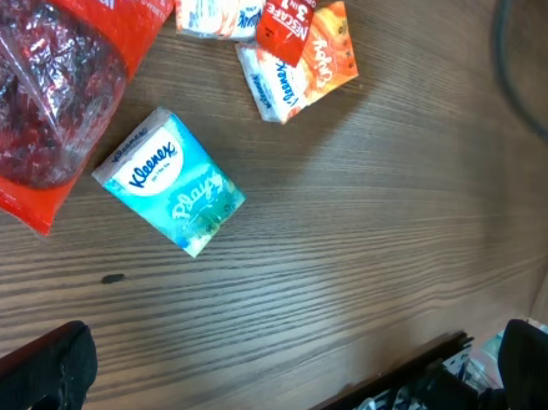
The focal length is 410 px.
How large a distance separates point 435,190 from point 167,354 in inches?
12.93

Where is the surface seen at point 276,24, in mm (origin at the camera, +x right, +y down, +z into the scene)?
(2, -100, 221)

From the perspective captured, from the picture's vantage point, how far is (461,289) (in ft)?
1.992

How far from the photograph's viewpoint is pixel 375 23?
12.18 inches

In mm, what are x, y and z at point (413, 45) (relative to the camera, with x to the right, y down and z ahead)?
(123, -140, 346)

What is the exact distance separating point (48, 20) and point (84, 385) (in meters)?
0.122

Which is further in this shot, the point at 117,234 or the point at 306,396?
the point at 306,396

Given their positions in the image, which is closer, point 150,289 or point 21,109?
point 21,109

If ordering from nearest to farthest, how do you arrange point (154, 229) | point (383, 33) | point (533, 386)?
point (533, 386)
point (154, 229)
point (383, 33)

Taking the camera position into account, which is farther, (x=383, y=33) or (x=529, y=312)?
(x=529, y=312)

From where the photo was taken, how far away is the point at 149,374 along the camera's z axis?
0.966ft

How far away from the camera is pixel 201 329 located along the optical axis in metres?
0.311

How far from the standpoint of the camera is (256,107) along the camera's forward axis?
271 millimetres

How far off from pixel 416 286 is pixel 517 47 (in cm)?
31.5

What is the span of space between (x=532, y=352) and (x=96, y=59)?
6.79 inches

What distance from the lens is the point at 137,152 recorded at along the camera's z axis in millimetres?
205

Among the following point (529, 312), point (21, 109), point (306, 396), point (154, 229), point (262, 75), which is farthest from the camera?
point (529, 312)

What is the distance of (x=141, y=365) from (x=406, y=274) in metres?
0.320

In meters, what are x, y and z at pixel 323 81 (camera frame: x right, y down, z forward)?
(0.032, -0.079, 0.255)

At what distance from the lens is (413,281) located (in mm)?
499

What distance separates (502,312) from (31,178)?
0.861m

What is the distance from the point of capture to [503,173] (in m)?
0.561

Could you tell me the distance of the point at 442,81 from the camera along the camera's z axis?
15.38 inches
